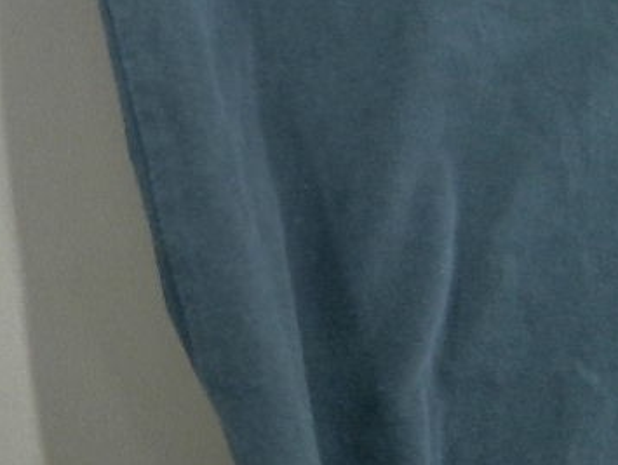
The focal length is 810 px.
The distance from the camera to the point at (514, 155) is 249mm.
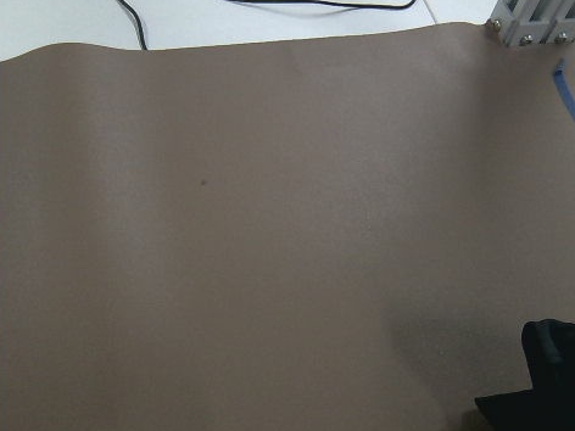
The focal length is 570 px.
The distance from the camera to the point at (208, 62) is 403mm.
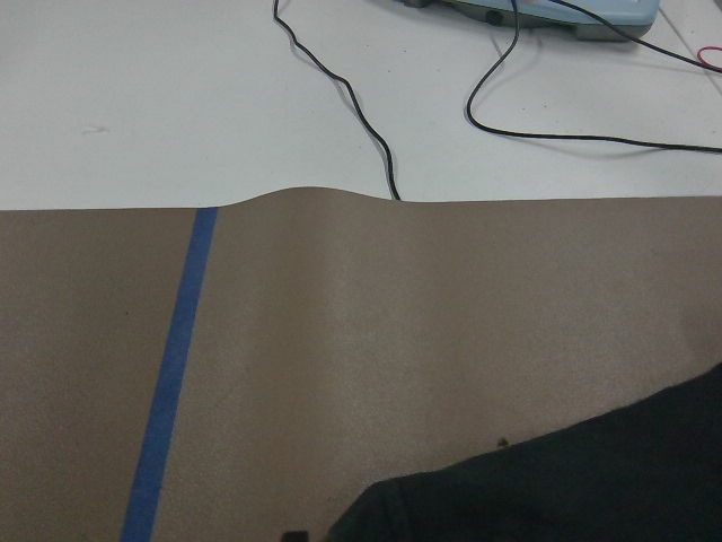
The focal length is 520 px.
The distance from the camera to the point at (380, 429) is 186mm.
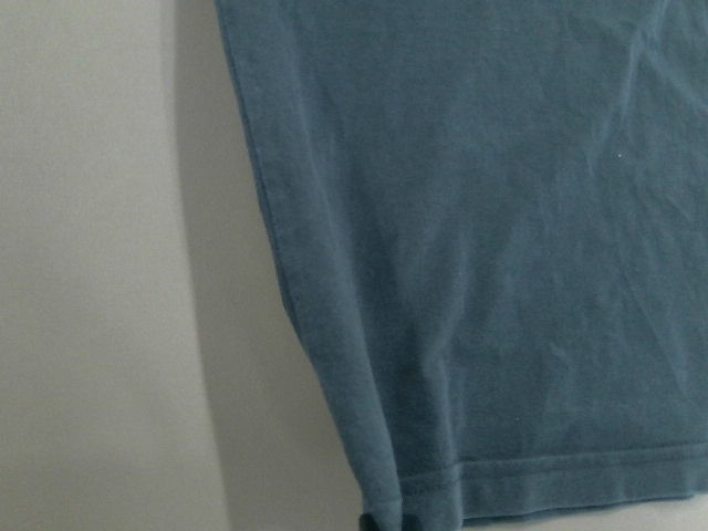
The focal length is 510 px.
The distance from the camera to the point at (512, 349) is 229mm.
